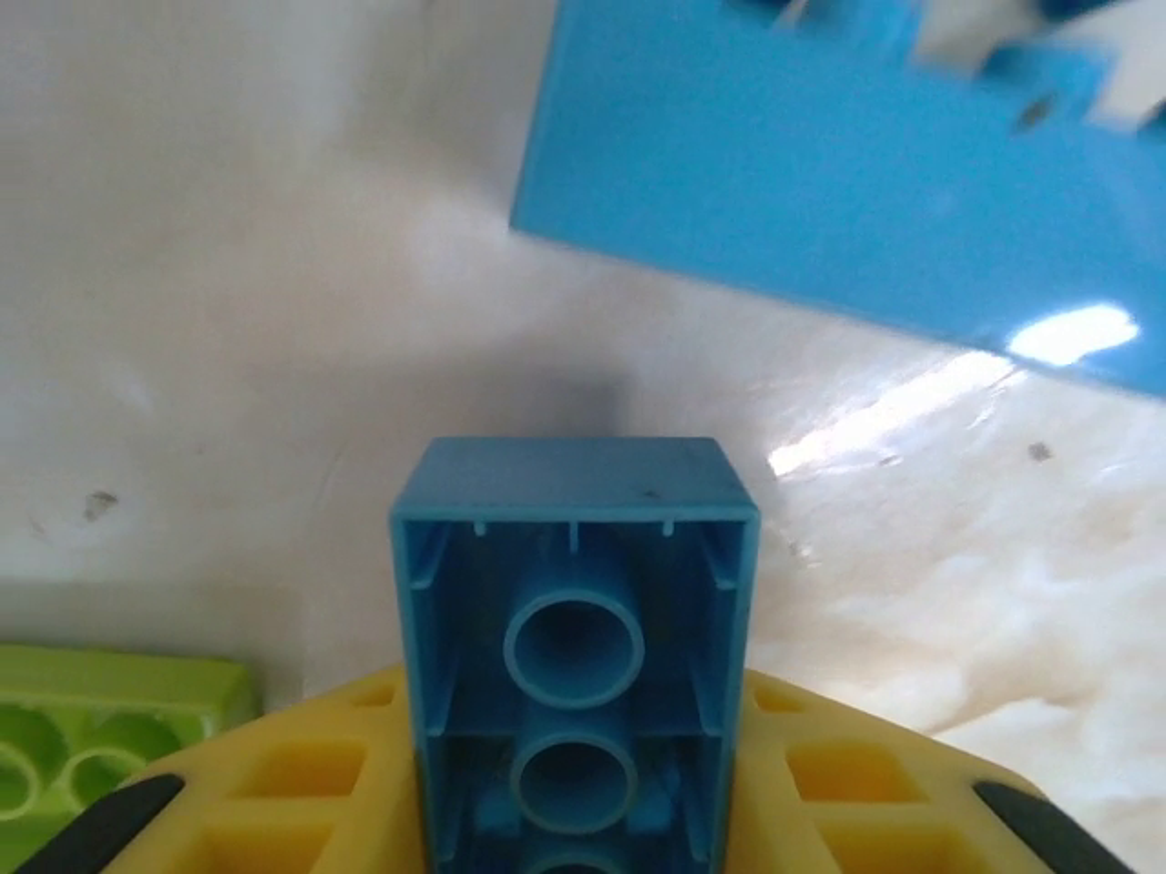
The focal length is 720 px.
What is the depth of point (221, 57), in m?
0.079
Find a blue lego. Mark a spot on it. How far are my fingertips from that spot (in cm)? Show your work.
Where the fingertips would meet: at (577, 704), depth: about 9.4 cm
Blue lego: at (576, 572), depth: about 6.6 cm
Forward = object depth - fingertip depth = 6.6 - 9.4 = -2.8 cm
Right of the fingertips: about 0.0 cm
Down from the fingertips: about -2.2 cm
Total distance = sqrt(forward^2 + right^2 + down^2) = sqrt((-2.8)^2 + 0.0^2 + (-2.2)^2) = 3.6 cm
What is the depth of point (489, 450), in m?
0.077
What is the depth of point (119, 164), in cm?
8.2
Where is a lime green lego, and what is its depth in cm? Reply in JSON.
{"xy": [86, 714], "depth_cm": 9.4}
